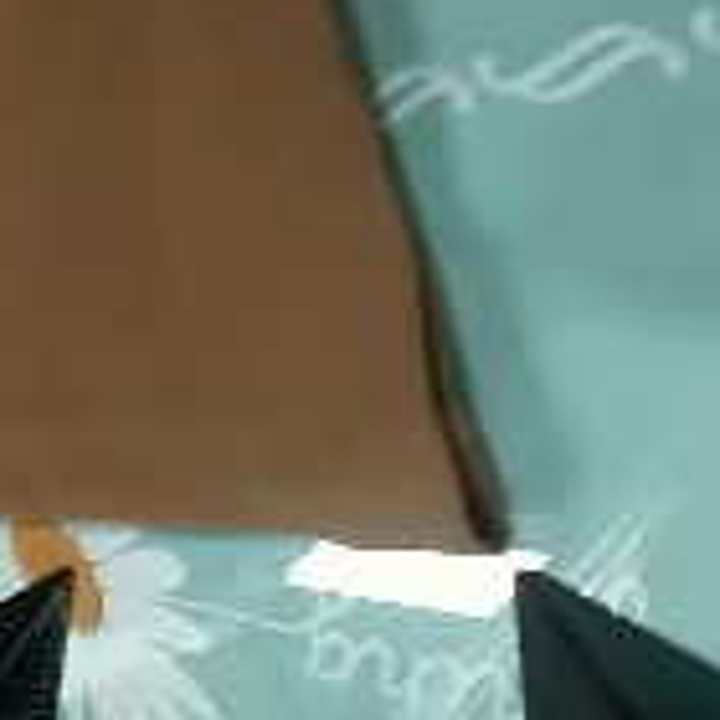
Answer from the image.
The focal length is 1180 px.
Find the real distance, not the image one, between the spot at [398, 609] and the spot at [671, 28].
0.147 meters
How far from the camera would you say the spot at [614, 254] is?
0.196 meters
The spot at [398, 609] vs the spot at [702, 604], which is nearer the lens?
The spot at [702, 604]
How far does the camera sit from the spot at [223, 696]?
0.334 meters
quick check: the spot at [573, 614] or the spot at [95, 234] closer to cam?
The spot at [573, 614]
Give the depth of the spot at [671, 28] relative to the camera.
0.174 meters
